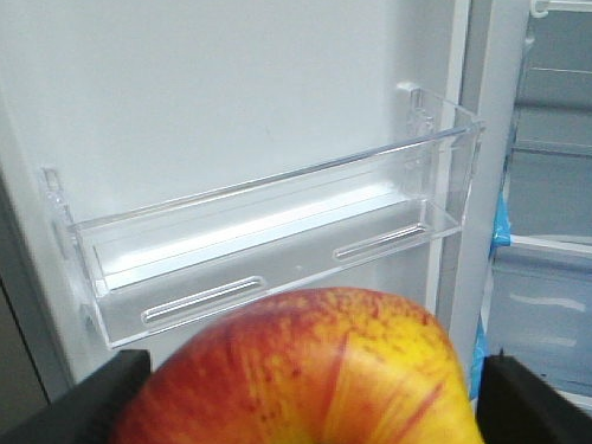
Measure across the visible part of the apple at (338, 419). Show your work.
True size ≈ 5.5 cm
Edge pixels: (122, 419), (475, 419)
Apparent size = 475 - 122 = 353 px
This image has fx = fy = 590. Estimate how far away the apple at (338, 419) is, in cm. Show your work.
Distance = focal length * true size / apparent size = 590 * 5.5 / 353 = 9.2 cm
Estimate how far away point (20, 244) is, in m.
0.34
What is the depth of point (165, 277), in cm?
38.1
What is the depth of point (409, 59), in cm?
42.9
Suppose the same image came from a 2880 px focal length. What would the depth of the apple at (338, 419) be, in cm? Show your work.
Distance = focal length * true size / apparent size = 2880 * 5.5 / 353 = 44.9 cm
